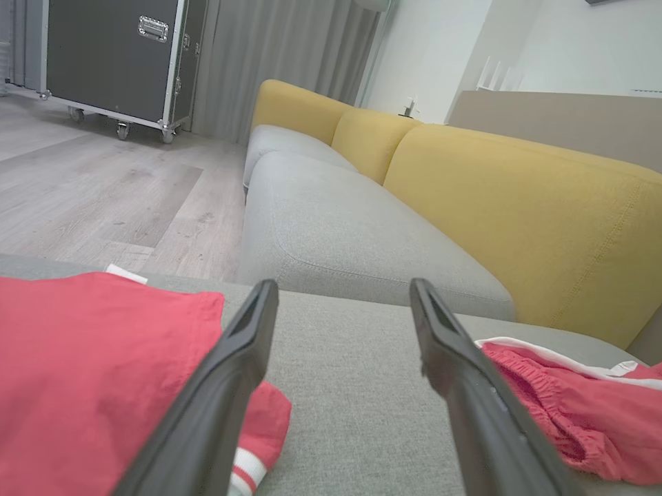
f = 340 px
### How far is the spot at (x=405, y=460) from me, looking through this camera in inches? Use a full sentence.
The camera sees the spot at (x=405, y=460) at a depth of 8.0in.

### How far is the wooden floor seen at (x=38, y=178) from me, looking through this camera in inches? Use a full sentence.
The camera sees the wooden floor seen at (x=38, y=178) at a depth of 51.6in.

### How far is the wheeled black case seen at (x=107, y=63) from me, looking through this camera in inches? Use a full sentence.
The camera sees the wheeled black case seen at (x=107, y=63) at a depth of 78.7in.

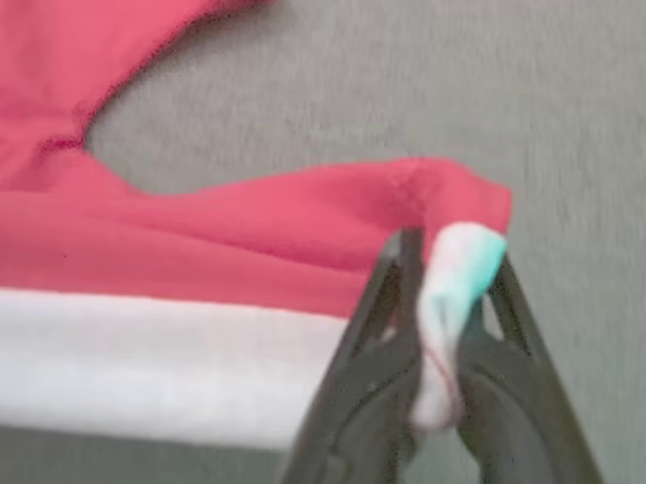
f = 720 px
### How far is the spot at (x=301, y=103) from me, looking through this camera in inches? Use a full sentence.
The camera sees the spot at (x=301, y=103) at a depth of 9.8in.

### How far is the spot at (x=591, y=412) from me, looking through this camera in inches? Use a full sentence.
The camera sees the spot at (x=591, y=412) at a depth of 7.7in.

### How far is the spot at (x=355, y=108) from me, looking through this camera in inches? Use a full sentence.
The camera sees the spot at (x=355, y=108) at a depth of 9.8in.

